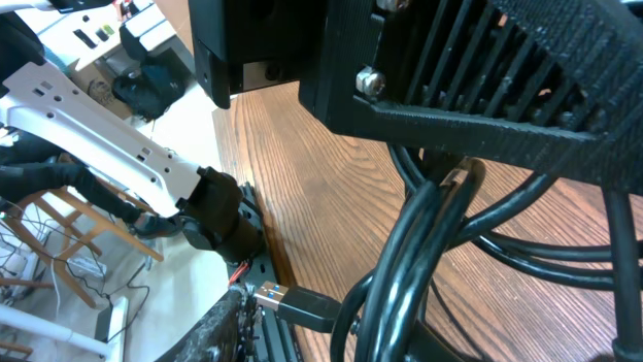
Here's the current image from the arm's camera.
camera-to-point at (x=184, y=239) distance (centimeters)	194.1
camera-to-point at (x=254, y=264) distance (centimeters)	47.4
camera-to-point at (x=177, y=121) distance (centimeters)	320.6
